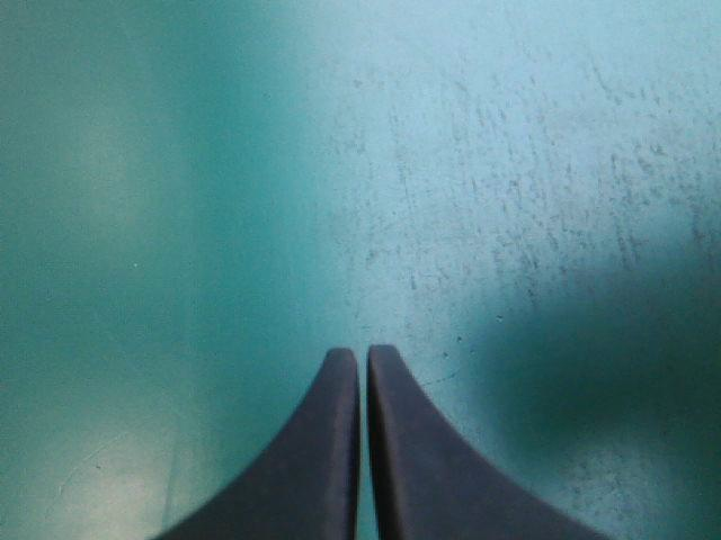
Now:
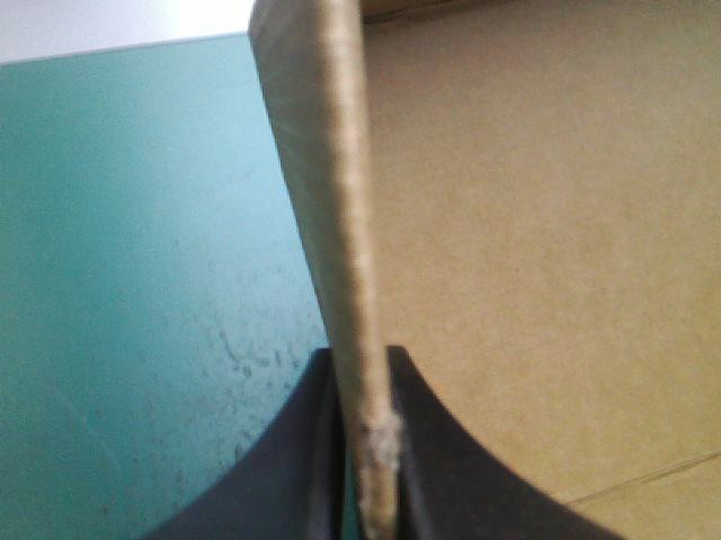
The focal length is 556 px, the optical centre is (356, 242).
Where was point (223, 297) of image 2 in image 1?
[611, 42]
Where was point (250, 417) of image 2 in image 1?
[641, 135]
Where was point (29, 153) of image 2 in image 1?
out of view
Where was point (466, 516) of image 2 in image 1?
on the gripper
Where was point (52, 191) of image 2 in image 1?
out of view
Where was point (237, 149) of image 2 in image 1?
out of view
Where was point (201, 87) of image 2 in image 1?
out of view
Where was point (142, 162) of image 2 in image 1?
out of view
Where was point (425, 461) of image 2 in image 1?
on the gripper
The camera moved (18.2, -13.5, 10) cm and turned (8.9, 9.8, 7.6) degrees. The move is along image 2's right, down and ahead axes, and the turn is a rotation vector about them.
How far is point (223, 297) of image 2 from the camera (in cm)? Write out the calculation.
Same point in image 1: (611, 42)
Lens distortion: small
Without the rotation = (611, 42) rotated by (-8.9, -9.8, -7.6) degrees = (475, 121)
Parallax in x = 475 - 223 = 252 px
Pixels from centre = 475 - 356 = 119 px
Depth = (focal length × move right - pixels from centre × move ahead) / parallax = (556 × 18.2 - 119 × 10) / 252 = (10119.2 - 1190) / 252 = 8929.2 / 252 = 35.4 cm
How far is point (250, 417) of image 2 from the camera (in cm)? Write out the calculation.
Same point in image 1: (641, 135)
Lens distortion: small
Without the rotation = (641, 135) rotated by (-8.9, -9.8, -7.6) degrees = (516, 199)
Parallax in x = 516 - 250 = 266 px
Pixels from centre = 516 - 356 = 160 px
Depth = (focal length × move right - pixels from centre × move ahead) / parallax = (556 × 18.2 - 160 × 10) / 266 = (10119.2 - 1600) / 266 = 8519.2 / 266 = 32.0 cm
